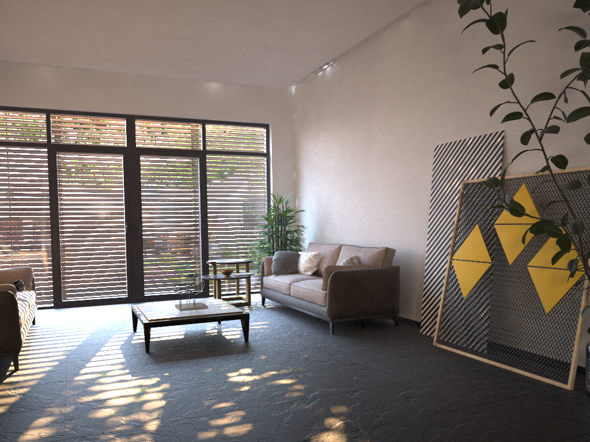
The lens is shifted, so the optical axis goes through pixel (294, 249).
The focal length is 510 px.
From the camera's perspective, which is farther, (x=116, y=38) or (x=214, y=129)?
(x=214, y=129)

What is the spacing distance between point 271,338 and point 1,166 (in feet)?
15.9

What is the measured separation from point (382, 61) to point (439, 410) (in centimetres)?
456

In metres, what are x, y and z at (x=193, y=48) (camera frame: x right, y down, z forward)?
(-1.27, -2.52, 6.40)

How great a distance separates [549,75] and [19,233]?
22.8 ft

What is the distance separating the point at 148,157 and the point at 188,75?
1.43m

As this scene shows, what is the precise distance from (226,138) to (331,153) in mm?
1964

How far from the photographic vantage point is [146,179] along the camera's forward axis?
8046mm

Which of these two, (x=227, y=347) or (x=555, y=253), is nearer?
(x=555, y=253)

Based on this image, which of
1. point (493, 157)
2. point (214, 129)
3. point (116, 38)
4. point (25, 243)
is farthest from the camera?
point (214, 129)

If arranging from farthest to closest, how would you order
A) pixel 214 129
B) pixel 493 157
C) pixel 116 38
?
pixel 214 129 > pixel 116 38 > pixel 493 157

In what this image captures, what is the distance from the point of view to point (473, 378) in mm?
3905

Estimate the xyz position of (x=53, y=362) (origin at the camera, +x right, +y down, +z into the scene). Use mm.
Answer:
(-2152, 1012, 4553)

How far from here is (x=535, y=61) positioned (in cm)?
428

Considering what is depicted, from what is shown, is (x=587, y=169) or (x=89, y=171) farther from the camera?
(x=89, y=171)

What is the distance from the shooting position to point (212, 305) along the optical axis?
18.6 ft

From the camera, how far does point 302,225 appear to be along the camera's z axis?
343 inches

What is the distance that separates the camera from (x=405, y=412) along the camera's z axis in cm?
322

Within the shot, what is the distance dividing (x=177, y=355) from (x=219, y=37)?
12.3ft

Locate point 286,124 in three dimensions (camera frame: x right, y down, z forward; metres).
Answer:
(-0.14, -2.14, 8.77)

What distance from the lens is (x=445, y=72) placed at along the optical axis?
5.29 m

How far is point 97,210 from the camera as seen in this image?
777cm

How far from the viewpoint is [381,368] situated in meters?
4.22
